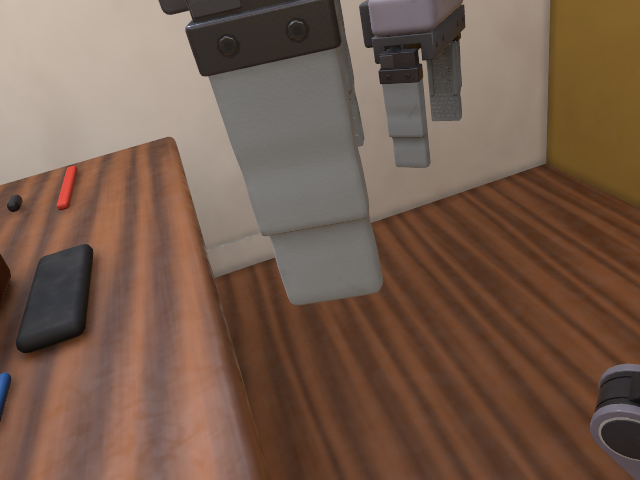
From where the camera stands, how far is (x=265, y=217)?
0.14 m

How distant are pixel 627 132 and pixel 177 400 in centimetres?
185.9

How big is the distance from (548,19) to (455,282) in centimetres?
109.2

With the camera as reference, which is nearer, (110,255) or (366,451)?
(110,255)

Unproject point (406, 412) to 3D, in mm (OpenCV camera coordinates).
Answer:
(218, 434, 1349)

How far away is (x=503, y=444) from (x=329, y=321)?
0.66 meters

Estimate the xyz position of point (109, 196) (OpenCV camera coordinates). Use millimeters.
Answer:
(-401, -83, 1019)

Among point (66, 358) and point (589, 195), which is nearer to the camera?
point (66, 358)

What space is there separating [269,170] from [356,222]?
2.8 cm

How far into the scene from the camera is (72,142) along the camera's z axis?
1.70m

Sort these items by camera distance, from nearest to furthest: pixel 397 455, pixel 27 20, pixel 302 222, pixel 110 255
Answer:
pixel 302 222 < pixel 110 255 < pixel 397 455 < pixel 27 20

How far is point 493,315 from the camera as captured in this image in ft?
5.20

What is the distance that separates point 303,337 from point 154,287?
1.00 m

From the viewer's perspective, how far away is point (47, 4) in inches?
59.64

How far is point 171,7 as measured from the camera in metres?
0.12

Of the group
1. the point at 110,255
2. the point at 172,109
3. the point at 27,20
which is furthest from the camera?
the point at 172,109

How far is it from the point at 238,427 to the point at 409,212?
1.79 metres

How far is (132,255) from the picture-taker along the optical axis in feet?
2.62

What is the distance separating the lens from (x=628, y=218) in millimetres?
1867

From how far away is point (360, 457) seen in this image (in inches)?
49.78

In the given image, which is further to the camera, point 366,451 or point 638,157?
point 638,157

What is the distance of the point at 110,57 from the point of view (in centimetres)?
162.3

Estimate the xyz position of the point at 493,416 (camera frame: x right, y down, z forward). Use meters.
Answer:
(0.418, 0.425, 1.289)
